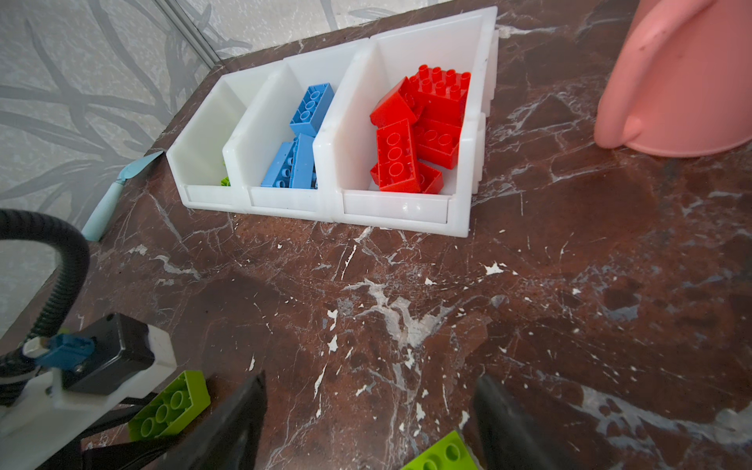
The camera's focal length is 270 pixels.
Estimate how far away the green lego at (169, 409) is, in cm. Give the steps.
Physical span ≈ 3.7 cm
Opposite edges: (157, 396), (185, 427)
Span in the image = √((185 − 157)² + (427 − 396)²) = 42 px
Depth = focal length × physical span / span in the image = 270 × 3.7 / 42 = 23.8 cm
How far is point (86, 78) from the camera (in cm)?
53.5
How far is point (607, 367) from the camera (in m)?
0.157
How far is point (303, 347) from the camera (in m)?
0.233
